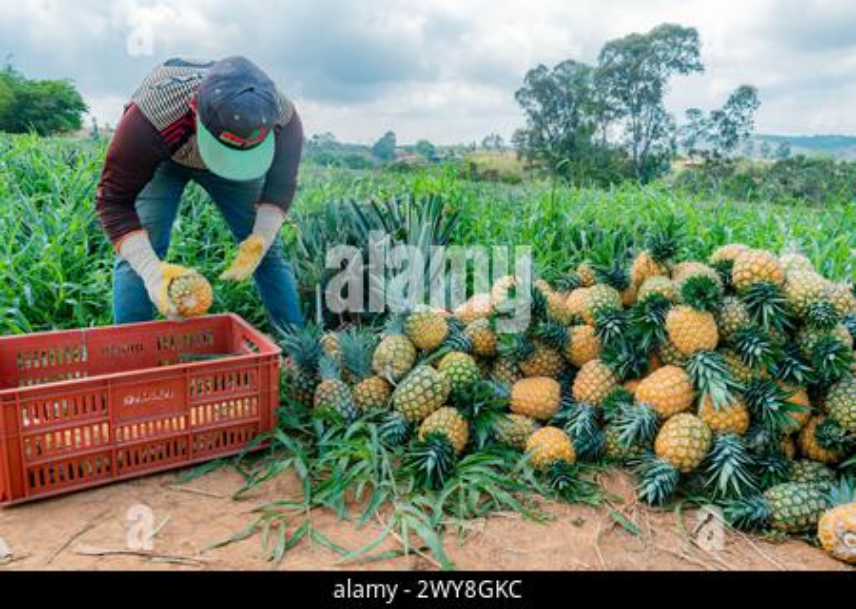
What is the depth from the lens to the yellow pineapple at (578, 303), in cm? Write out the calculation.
Edges: (583, 287), (583, 320)
True size across the view ≈ 13.2 cm
Size in pixels = 320 - 287 = 33 px
Focal length ≈ 650 px
Depth = focal length * true size / size in pixels = 650 * 13.2 / 33 = 260.0 cm
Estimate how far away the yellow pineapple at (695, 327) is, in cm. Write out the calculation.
Edges: (665, 330), (718, 330)
True size across the view ≈ 18.2 cm
Size in pixels = 718 - 665 = 53 px
Depth = focal length * true size / size in pixels = 650 * 18.2 / 53 = 223.2 cm
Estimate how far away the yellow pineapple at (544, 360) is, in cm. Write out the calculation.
Edges: (519, 363), (564, 363)
True size across the view ≈ 17.7 cm
Size in pixels = 564 - 519 = 45 px
Depth = focal length * true size / size in pixels = 650 * 17.7 / 45 = 255.7 cm
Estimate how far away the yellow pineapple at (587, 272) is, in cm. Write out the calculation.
Edges: (581, 262), (591, 286)
True size across the view ≈ 11.2 cm
Size in pixels = sqrt((591 - 581)^2 + (286 - 262)^2) = 26 px
Depth = focal length * true size / size in pixels = 650 * 11.2 / 26 = 280.0 cm
